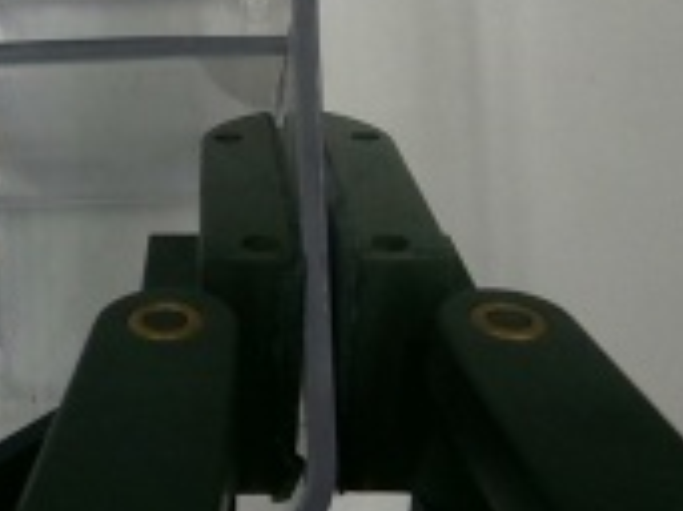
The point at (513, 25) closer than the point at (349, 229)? no
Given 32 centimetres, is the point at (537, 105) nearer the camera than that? yes
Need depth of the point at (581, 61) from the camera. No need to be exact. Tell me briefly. 18 centimetres from the camera.
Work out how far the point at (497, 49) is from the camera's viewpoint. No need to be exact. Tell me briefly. Its depth is about 18 centimetres.
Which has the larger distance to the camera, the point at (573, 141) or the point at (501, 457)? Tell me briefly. It would be the point at (573, 141).
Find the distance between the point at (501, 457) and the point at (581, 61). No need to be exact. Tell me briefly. My estimate is 13 centimetres.
